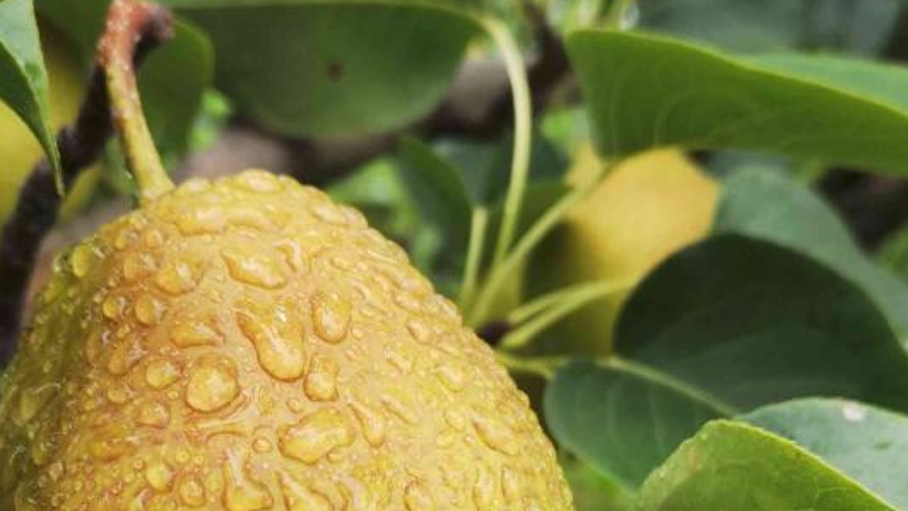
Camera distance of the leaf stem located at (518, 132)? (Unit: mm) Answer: In this image, the depth of the leaf stem located at (518, 132) is roughly 347 mm.
